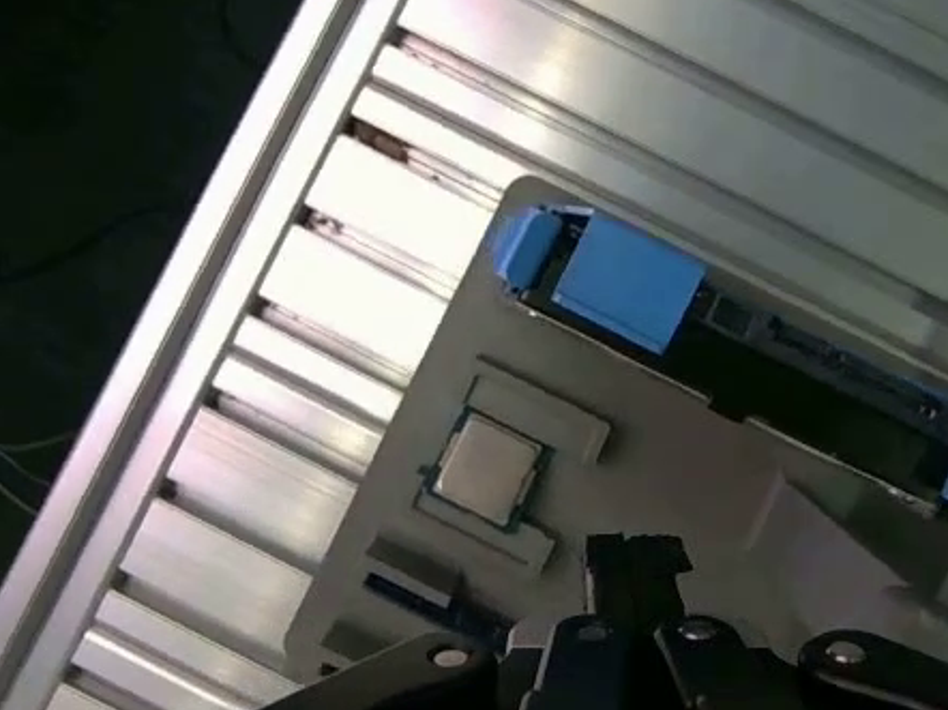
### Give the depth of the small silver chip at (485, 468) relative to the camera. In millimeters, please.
It's about 316 millimeters away.

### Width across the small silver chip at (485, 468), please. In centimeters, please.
Approximately 3.3 centimeters.

